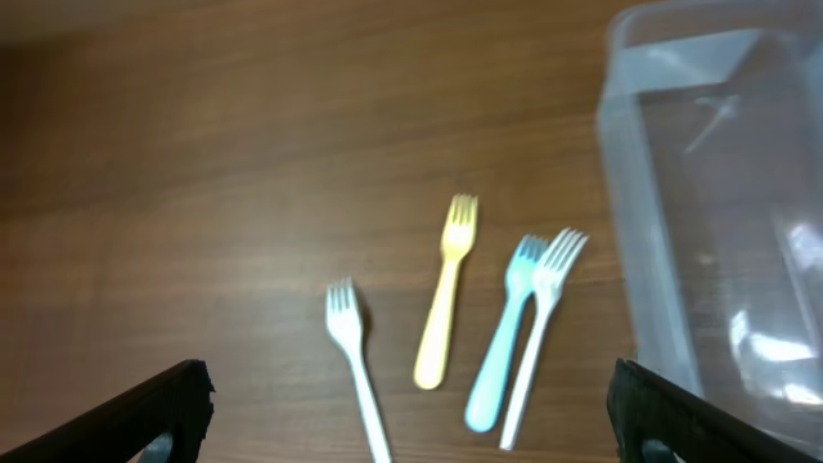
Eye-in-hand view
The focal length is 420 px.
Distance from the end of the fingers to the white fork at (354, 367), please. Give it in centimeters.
About 26.0 centimeters straight-line.
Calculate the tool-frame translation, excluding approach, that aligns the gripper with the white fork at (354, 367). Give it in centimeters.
It's 4.7 centimeters to the left and 17.6 centimeters down.
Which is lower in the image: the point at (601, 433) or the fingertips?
In the image, the point at (601, 433) appears lower than the fingertips.
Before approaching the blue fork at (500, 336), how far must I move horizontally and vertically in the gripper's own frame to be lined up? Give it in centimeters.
The sideways and vertical offset from the gripper's axis to the blue fork at (500, 336) is 7.0 centimeters to the right and 14.5 centimeters down.
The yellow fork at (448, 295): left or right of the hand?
The yellow fork at (448, 295)? right.
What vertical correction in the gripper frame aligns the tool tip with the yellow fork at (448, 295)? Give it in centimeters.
You'd move 12.4 centimeters down.
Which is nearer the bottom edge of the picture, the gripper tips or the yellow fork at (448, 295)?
The gripper tips are closer to the bottom edge than the yellow fork at (448, 295).
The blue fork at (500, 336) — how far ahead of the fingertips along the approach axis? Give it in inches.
Something like 7.4 inches.
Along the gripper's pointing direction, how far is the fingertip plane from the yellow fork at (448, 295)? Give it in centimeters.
Something like 21.3 centimeters.
